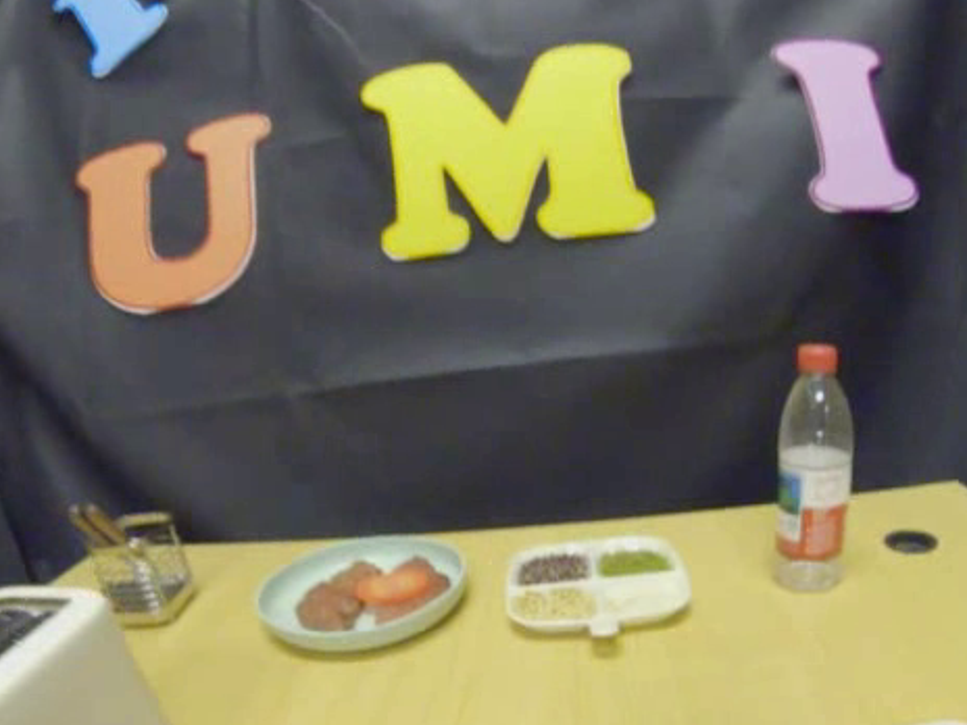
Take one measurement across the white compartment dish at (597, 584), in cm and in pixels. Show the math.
Physical size ≈ 16.5 cm
Opposite edges: (506, 598), (688, 578)
Size in the image = √((688 − 506)² + (598 − 578)²) = 183 px
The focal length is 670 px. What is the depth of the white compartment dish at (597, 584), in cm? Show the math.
Depth = focal length × physical size ÷ size in the image = 670 × 16.5 ÷ 183 = 60.4 cm
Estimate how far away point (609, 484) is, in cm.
90.0
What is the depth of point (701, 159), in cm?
78.7
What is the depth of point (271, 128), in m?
0.78
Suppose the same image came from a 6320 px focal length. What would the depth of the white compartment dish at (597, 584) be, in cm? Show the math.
Depth = focal length × physical size ÷ size in the image = 6320 × 16.5 ÷ 183 = 569.8 cm
